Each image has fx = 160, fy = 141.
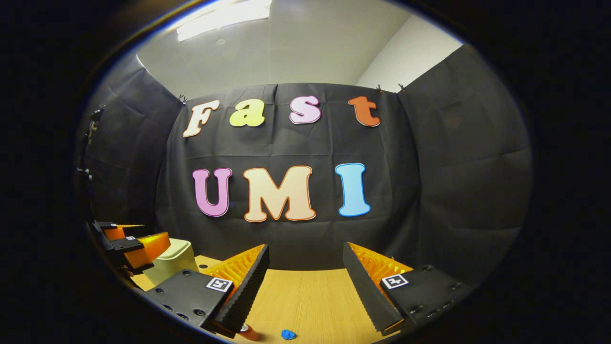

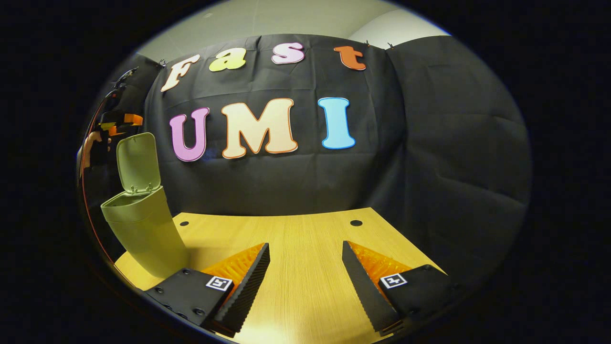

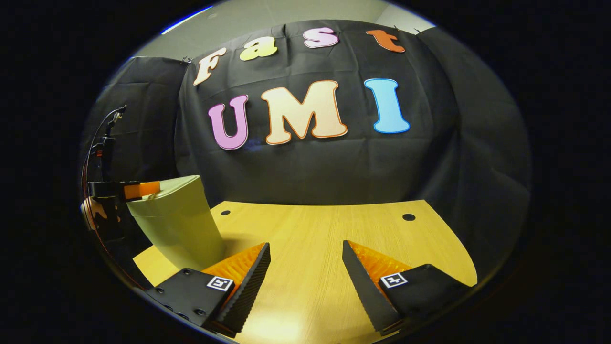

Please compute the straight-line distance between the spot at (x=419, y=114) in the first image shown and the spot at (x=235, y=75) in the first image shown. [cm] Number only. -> 258.9
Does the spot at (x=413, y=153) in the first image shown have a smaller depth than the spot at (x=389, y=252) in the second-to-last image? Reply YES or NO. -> NO
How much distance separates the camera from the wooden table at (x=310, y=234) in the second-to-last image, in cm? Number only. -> 57.6
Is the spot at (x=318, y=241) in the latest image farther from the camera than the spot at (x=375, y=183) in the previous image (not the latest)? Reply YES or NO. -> NO
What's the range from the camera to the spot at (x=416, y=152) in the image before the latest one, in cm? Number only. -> 70.0
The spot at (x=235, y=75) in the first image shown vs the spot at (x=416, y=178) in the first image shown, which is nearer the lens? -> spot at (x=416, y=178) in the first image shown
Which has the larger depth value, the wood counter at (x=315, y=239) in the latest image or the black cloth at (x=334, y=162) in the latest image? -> black cloth
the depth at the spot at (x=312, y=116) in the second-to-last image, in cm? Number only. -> 70.6
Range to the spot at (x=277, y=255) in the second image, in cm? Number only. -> 44.2
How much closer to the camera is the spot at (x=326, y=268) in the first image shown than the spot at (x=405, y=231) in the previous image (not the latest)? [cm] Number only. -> 10.6
